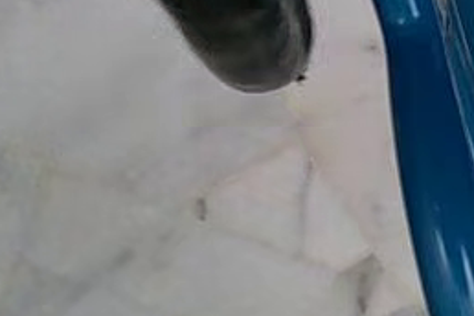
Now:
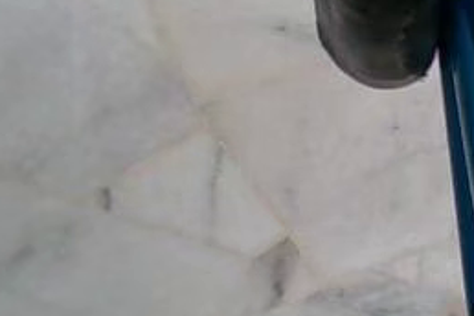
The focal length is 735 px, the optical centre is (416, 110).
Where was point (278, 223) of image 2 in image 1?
[364, 239]
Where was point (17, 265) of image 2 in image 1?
[118, 268]
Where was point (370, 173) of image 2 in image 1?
hidden
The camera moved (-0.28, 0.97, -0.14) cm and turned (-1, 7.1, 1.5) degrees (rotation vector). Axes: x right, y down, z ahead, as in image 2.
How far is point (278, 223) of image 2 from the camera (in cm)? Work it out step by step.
Same point in image 1: (364, 239)
Lens distortion: small
Without the rotation = (364, 239) rotated by (1, -7.1, -1.5) degrees = (275, 230)
Disparity in y = 230 - 223 = 7 px, too small to triangulate
Estimated depth ≈ 95.1 cm
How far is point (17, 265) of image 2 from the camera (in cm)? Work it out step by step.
Same point in image 1: (118, 268)
Lens distortion: too large to triangulate
Estimated depth ≈ 89.1 cm
